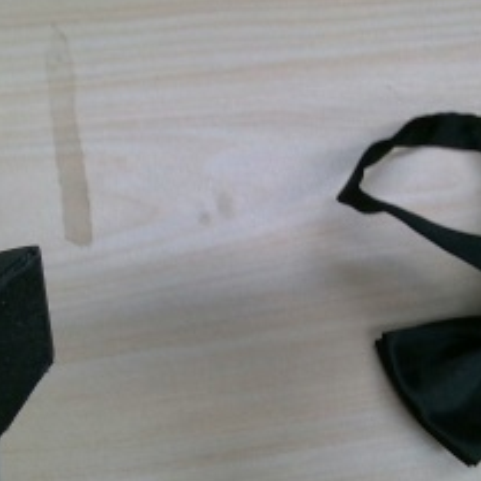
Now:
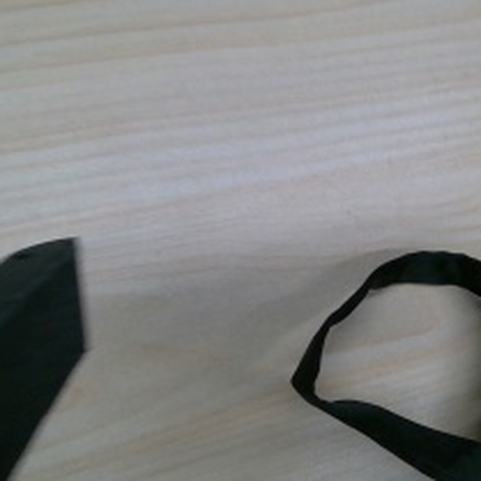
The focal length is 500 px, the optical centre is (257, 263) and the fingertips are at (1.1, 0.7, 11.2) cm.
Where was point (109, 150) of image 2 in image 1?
[188, 24]
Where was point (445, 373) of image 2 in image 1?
[468, 221]
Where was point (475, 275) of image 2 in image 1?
out of view
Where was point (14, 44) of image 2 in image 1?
out of view
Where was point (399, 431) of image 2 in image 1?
[438, 233]
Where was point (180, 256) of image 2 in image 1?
[243, 110]
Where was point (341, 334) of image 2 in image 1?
[377, 179]
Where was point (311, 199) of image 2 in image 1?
[356, 73]
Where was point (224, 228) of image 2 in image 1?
[281, 92]
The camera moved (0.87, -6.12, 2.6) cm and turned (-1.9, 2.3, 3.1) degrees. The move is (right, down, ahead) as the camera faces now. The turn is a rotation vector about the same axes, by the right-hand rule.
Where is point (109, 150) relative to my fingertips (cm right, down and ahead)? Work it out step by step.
Match in image 1: (188, 24)
Lens distortion: small
With the camera's turn undone = (188, 24) rotated by (1.9, -2.3, -3.1) degrees = (152, 6)
Shift in y = 6 - 150 = -144 px
Pixels from centre = 6 - 263 = -257 px
Depth = (focal length * move down - pixels from centre * move ahead) / shift = (500 * (-6.12) - (-257) * 2.6) / (-144) = (-3060 - (-668.2)) / (-144) = -2391.8 / (-144) = 16.6 cm
Right of the camera = (x - centre x) * depth / focal length = (109 - 257) * 16.6 / 500 = -4.9 cm
Down from the camera = (y - centre y) * depth / focal length = (150 - 263) * 16.6 / 500 = -3.8 cm
From the fingertips = (right, down, depth) - fingertips = (-4.9, -3.8, 16.6) - (1.1, 0.7, 11.2) = (-6.0, -4.5, 5.4) cm
Between the fingers? no
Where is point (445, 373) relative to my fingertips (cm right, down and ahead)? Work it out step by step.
Match in image 1: (468, 221)
Lens distortion: small
With the camera's turn undone = (468, 221) rotated by (1.9, -2.3, -3.1) degrees = (442, 194)
Shift in y = 194 - 373 = -179 px
Pixels from centre = 194 - 263 = -69 px
Depth = (focal length * move down - pixels from centre * move ahead) / shift = (500 * (-6.12) - (-69) * 2.6) / (-179) = (-3060 - (-179.4)) / (-179) = -2880.6 / (-179) = 16.1 cm
Right of the camera = (x - centre x) * depth / focal length = (445 - 257) * 16.1 / 500 = 6.1 cm
Down from the camera = (y - centre y) * depth / focal length = (373 - 263) * 16.1 / 500 = 3.5 cm
From the fingertips = (right, down, depth) - fingertips = (6.1, 3.5, 16.1) - (1.1, 0.7, 11.2) = (5.0, 2.8, 4.9) cm
Between the fingers? no
